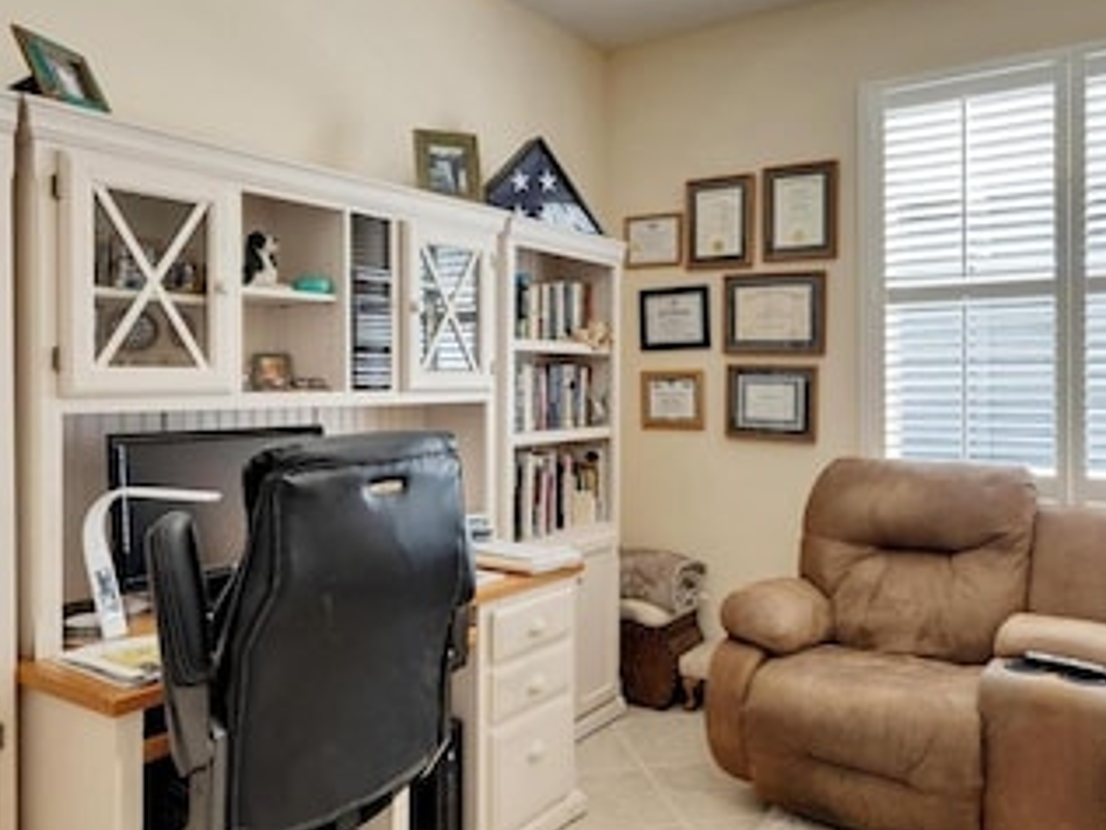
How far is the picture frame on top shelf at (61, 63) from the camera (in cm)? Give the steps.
Edge pixels: (11, 26), (110, 109)
True span ≈ 27.5 cm
Span in pixels = sqrt((110 - 11)^2 + (109 - 26)^2) = 129 px
Focal length ≈ 940 px
Depth = focal length * true span / span in pixels = 940 * 27.5 / 129 = 200.4 cm
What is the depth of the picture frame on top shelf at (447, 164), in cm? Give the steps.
Edge pixels: (447, 130), (447, 196)
True span ≈ 21.2 cm
Span in pixels = 196 - 130 = 66 px
Depth = focal length * true span / span in pixels = 940 * 21.2 / 66 = 301.9 cm
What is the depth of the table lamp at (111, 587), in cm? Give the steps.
Edge pixels: (204, 489), (101, 639)
True span ≈ 36.9 cm
Span in pixels = sqrt((204 - 101)^2 + (639 - 489)^2) = 182 px
Depth = focal length * true span / span in pixels = 940 * 36.9 / 182 = 190.6 cm
